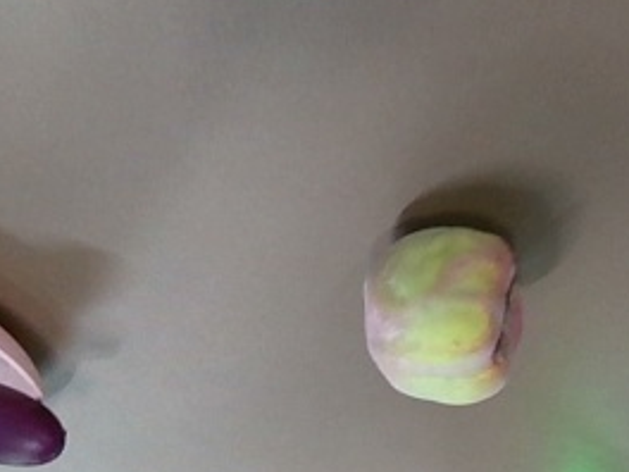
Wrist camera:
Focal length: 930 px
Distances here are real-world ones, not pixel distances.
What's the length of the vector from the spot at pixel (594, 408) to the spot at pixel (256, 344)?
approx. 19.5 centimeters
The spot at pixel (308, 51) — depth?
approx. 34.1 centimeters
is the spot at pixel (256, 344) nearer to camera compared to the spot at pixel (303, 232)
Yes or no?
no
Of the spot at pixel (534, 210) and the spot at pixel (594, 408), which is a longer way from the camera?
the spot at pixel (594, 408)
